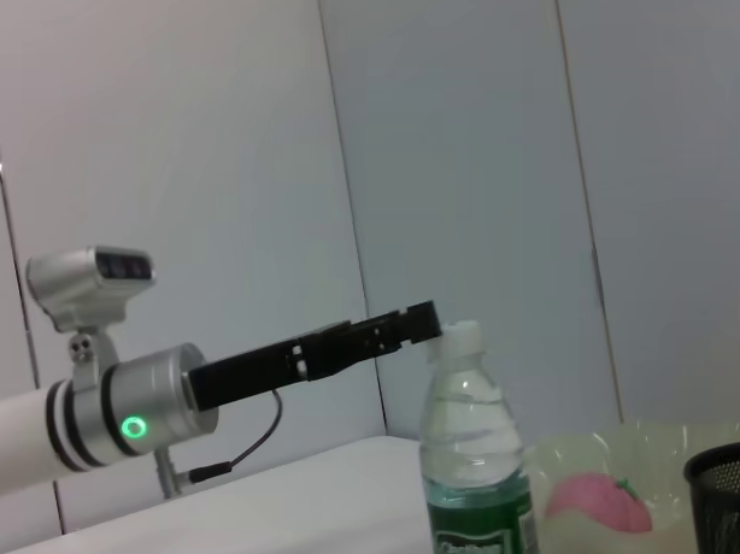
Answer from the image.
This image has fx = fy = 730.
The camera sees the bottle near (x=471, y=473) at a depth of 0.390 m.
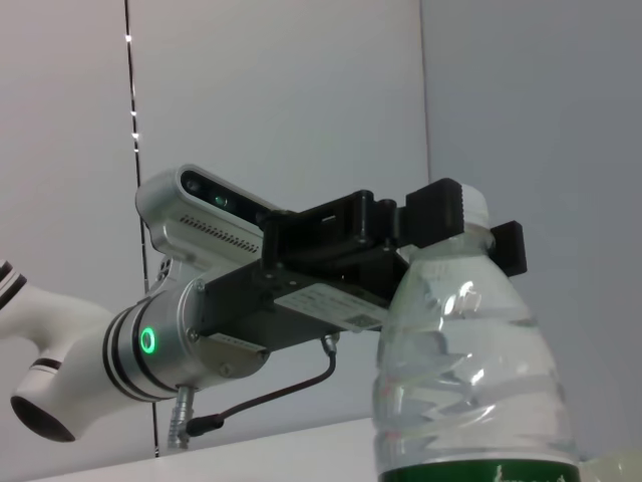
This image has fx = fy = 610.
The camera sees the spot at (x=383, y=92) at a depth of 0.862 m.
